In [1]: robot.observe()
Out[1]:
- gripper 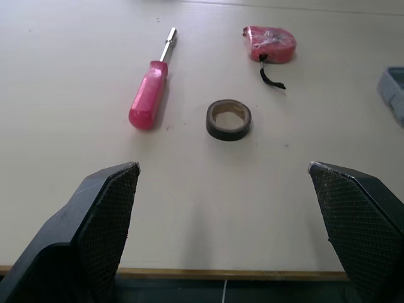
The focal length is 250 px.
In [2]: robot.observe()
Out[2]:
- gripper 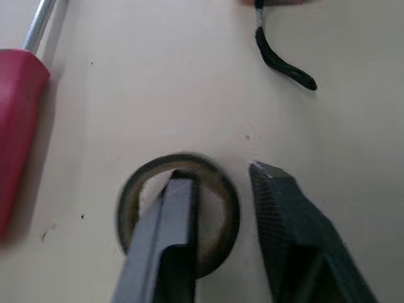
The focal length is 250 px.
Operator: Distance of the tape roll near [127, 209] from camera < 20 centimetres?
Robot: Yes
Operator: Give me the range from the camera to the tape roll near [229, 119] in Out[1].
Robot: About 23.3 centimetres from the camera.
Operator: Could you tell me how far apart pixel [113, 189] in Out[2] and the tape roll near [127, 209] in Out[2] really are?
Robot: About 1.5 centimetres, straight-line.
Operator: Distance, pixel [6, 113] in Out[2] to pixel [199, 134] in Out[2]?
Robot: Around 7.8 centimetres, point to point.
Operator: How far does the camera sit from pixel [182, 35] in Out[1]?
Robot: Around 31.9 centimetres.
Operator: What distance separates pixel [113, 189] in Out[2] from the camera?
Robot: Estimated at 10.2 centimetres.
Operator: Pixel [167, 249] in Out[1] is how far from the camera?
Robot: Maybe 16.0 centimetres.
